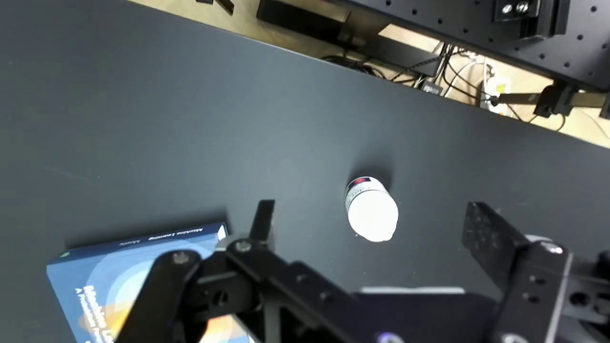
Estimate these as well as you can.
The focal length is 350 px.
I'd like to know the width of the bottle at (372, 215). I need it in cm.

5.4

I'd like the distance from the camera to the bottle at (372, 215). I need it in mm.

374

